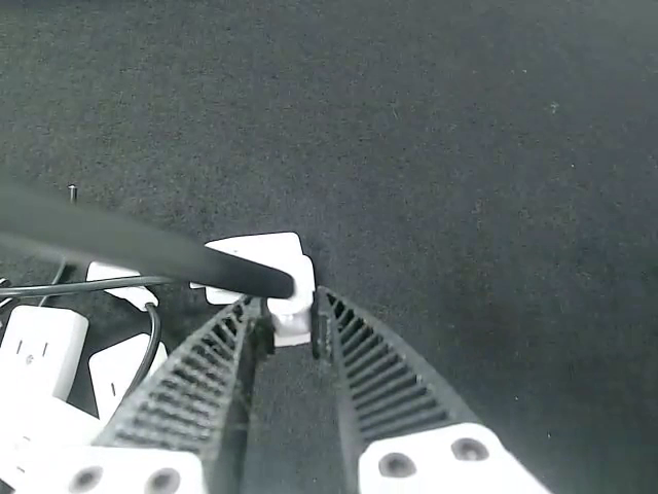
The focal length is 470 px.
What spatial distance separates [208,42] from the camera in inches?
12.96

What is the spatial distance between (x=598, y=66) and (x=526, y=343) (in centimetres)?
19.8

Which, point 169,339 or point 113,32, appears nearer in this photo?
point 169,339

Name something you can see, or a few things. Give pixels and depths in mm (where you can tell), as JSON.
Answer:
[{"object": "white outlet block", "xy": [253, 255]}, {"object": "small white plug", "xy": [293, 322], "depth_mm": 129}]

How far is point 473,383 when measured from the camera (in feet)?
0.709

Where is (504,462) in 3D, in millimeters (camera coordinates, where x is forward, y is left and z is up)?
(76, -29, -36)

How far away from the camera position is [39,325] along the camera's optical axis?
212 millimetres

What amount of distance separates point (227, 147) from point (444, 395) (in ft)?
0.750

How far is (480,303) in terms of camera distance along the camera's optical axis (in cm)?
23.4

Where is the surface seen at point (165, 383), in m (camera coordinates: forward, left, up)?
(0.095, 0.032, -0.029)

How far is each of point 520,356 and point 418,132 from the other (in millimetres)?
141

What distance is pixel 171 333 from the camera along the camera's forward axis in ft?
0.763

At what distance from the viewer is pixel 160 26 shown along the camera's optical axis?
0.339 meters

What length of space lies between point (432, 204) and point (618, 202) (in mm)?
100

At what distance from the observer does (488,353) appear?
22.2cm

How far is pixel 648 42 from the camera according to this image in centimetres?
31.2
